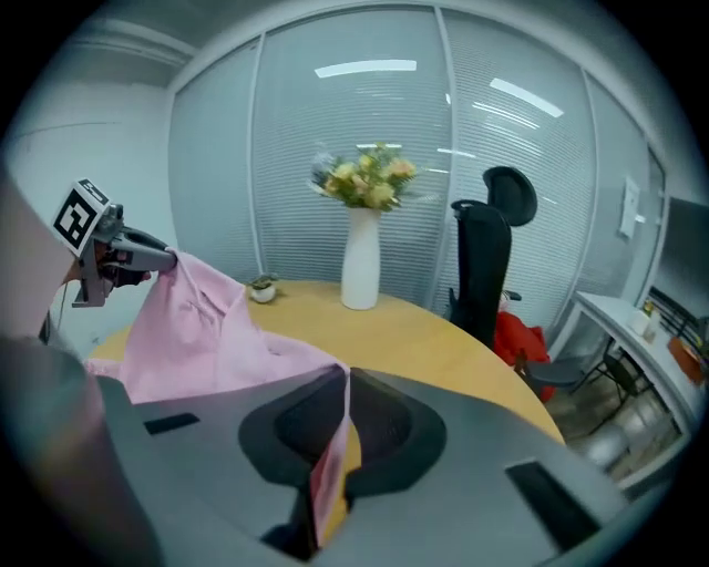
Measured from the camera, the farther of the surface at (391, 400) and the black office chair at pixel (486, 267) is the black office chair at pixel (486, 267).
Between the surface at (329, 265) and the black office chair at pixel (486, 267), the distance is 757 millimetres.
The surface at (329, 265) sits 939 millimetres from the camera.
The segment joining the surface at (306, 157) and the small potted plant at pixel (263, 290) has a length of 739 millimetres.
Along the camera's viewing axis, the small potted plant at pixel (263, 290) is 402 millimetres out.
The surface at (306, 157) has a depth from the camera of 719 millimetres.
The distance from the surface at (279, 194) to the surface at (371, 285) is 806 millimetres.
